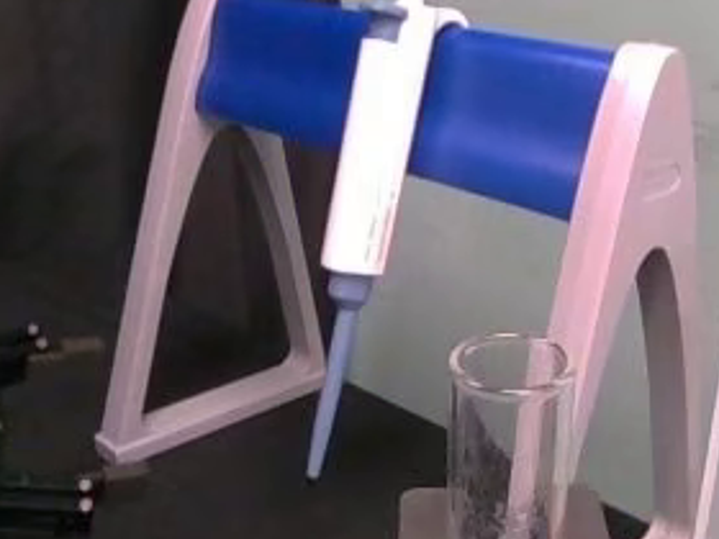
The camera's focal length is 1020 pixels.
What's the camera's distance to point (186,42)? Give it in cm. A rough figure will do. Answer in a sentence.
=> It's about 56 centimeters away.
What's the depth to point (129,198)? Give it in cm. A rough figure will do. Tell me briefly.
=> Roughly 93 centimeters.
Range to point (57,3)? Give it in cm. A rough figure will do. Tell me briefly.
=> Depth: 83 centimeters.
Estimate, in the real 3D scene, the distance from point (427,532) to point (129,198). Give it in cm. A rough figure will do. Answer in a sentence.
=> The distance is about 82 centimeters.
How much extra distance from the camera does point (263,291) have compared with point (111,453)? Give it in cm. A rough figure will do. Tell me briefly.
=> Estimated 49 centimeters.
In this photo, does point (427,532) lie less than 7.5 centimeters from the point the shot was taken from? Answer yes or no.
=> No.
Estimate, in the real 3D scene, the distance from point (263,291) to point (186,42). Give it in cm. A rough figure will do. Tell me briefly.
=> ~55 centimeters
Would you say point (504,491) sits under 20 centimeters away from the camera? Answer yes or no.
=> Yes.
